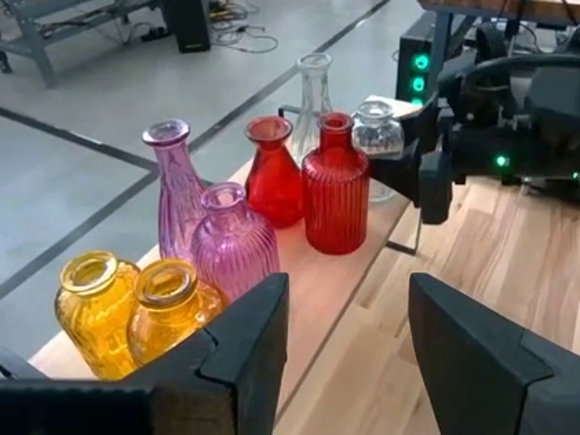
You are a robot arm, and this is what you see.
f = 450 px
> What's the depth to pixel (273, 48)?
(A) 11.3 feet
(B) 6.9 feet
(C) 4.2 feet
(A)
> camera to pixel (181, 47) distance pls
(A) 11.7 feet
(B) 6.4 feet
(A)
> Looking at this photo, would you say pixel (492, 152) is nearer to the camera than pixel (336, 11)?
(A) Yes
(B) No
(A)
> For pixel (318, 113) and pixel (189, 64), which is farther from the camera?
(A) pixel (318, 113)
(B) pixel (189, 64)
(B)
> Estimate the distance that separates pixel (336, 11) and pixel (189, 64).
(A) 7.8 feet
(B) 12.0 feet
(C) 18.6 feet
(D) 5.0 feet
(D)
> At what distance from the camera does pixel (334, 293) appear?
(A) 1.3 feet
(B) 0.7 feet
(A)
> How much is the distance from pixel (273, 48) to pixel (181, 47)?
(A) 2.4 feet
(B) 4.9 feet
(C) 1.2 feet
(A)
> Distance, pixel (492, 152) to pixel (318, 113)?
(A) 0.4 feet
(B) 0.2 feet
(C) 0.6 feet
(C)
